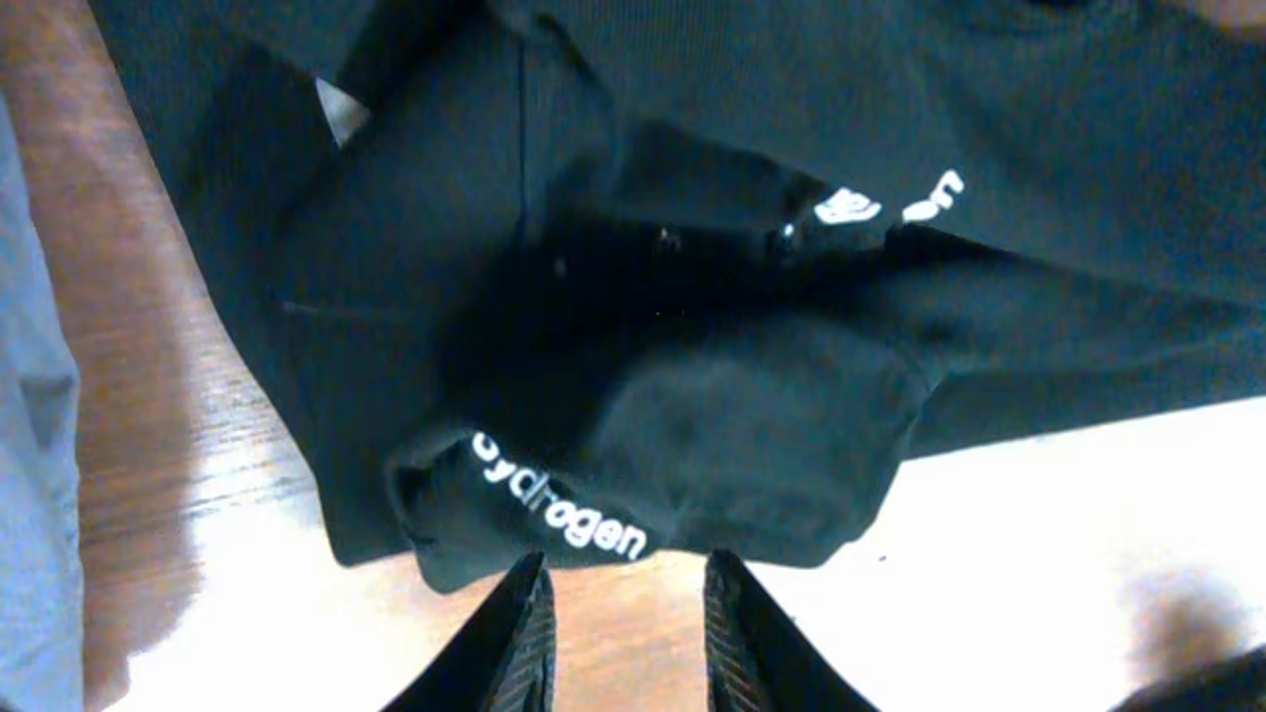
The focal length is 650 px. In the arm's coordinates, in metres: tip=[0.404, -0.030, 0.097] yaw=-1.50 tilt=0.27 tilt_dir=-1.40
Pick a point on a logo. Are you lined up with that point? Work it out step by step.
Logo: at (590, 531)
Where the gripper would land: (537, 335)
Gap right in the image: about 0.007 m
Gap up in the image: about -0.043 m
Image right, in the arm's axes = (cos(yaw), sin(yaw)) = (cos(-1.50), sin(-1.50)) = (0.071, -0.997)
Image up, in the arm's axes = (-sin(yaw), cos(yaw)) = (0.997, 0.071)
Move = gap right * image right + gap up * image up = 0.007 * (0.071, -0.997) + (-0.043) * (0.997, 0.071) = (-0.042, -0.010) m
New position = tip + move = (0.404, -0.030) + (-0.042, -0.010) = (0.362, -0.040) m
Distance to move = sqrt((-0.042)^2 + (-0.010)^2) = 0.043 m
Lined up (within 0.02 m)? 0.043 >= 0.02, so no
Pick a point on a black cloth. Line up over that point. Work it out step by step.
Black cloth: at (564, 275)
Where the gripper would land: (537, 335)
Gap right in the image: about 0.009 m
Gap up in the image: about 0.016 m
Image right, in the arm's axes = (cos(yaw), sin(yaw)) = (cos(-1.50), sin(-1.50)) = (0.071, -0.997)
Image up, in the arm's axes = (-sin(yaw), cos(yaw)) = (0.997, 0.071)
Move = gap right * image right + gap up * image up = 0.009 * (0.071, -0.997) + 0.016 * (0.997, 0.071) = (0.017, -0.008) m
New position = tip + move = (0.404, -0.030) + (0.017, -0.008) = (0.421, -0.038) m
Distance to move = sqrt(0.017^2 + (-0.008)^2) = 0.019 m
Lined up to begin with (within 0.02 m)? 0.019 < 0.02, so yes
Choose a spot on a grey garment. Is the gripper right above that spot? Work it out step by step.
Grey garment: at (42, 572)
Where the gripper would land: (537, 335)
Gap right in the image: about -0.116 m
Gap up in the image: about -0.032 m
Image right, in the arm's axes = (cos(yaw), sin(yaw)) = (cos(-1.50), sin(-1.50)) = (0.071, -0.997)
Image up, in the arm's axes = (-sin(yaw), cos(yaw)) = (0.997, 0.071)
Move = gap right * image right + gap up * image up = -0.116 * (0.071, -0.997) + (-0.032) * (0.997, 0.071) = (-0.040, 0.113) m
New position = tip + move = (0.404, -0.030) + (-0.040, 0.113) = (0.364, 0.083) m
Distance to move = sqrt((-0.040)^2 + 0.113^2) = 0.120 m
Lined up (within 0.02 m)? 0.120 >= 0.02, so no
